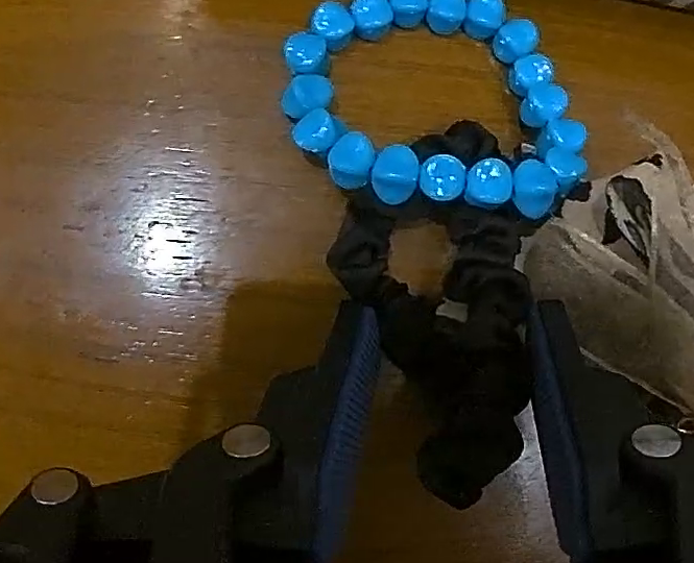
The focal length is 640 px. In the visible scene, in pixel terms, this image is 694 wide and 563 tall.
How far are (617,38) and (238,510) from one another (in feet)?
0.454

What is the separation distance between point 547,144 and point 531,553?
9.2 cm

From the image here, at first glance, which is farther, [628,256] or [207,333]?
[207,333]

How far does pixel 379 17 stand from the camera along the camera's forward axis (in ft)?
0.428

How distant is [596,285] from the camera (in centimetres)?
10.7

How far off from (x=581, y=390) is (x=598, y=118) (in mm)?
81

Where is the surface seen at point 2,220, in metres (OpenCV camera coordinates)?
(-0.078, -0.010, 0.129)

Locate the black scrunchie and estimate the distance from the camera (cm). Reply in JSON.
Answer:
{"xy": [455, 341], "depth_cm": 11.7}

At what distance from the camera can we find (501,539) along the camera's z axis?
0.438 ft

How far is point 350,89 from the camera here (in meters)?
0.136

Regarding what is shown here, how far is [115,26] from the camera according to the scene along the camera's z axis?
133 mm

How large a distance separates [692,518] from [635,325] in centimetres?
5.2

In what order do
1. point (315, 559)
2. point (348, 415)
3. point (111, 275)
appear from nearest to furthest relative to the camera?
point (315, 559) < point (348, 415) < point (111, 275)

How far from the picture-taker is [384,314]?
0.122m

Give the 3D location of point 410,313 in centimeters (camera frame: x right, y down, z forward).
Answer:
(1.2, 0.6, 12.0)

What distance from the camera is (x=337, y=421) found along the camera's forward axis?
90 millimetres

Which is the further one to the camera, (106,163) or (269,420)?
(106,163)

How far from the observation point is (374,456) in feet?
0.435
